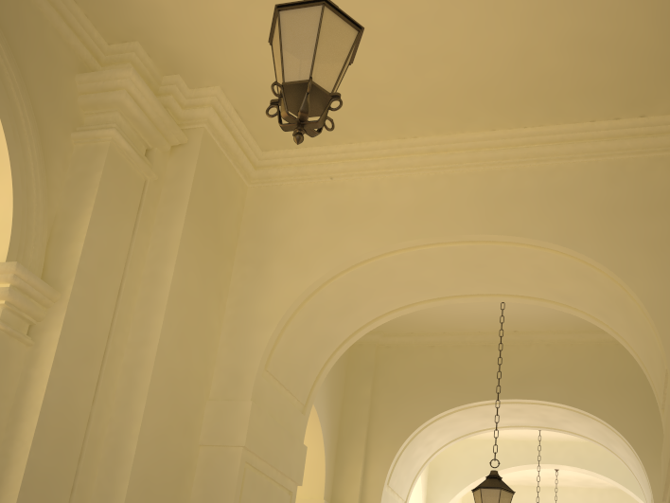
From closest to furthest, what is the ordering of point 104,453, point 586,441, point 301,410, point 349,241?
point 104,453 < point 349,241 < point 301,410 < point 586,441

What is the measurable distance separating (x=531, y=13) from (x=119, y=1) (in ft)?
10.7

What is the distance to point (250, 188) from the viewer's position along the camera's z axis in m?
8.68

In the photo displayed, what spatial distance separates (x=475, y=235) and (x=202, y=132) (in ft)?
8.77

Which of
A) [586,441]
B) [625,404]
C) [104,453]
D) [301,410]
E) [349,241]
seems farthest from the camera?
[586,441]

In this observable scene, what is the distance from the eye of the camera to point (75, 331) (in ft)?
21.0

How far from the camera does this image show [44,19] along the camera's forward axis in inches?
272

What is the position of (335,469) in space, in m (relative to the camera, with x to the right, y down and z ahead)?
(0.00, 3.09, 11.52)

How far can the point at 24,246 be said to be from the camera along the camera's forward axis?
6.35m

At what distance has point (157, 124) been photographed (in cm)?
752

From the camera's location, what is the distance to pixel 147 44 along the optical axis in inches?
292

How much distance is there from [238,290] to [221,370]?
0.84 metres

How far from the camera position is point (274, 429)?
309 inches

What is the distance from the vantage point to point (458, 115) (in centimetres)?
769

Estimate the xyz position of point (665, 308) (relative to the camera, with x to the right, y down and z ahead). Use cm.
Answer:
(270, 46, 668)

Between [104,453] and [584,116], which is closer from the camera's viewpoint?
[104,453]

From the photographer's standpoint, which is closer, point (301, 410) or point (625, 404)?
point (301, 410)

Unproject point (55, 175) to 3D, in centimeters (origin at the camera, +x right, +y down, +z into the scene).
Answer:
(-225, -59, 687)

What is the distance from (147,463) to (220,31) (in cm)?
359

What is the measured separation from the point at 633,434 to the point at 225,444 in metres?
5.94

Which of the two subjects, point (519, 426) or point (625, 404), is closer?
point (625, 404)

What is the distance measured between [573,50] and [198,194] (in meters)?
3.44

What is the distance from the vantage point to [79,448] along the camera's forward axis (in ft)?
20.7
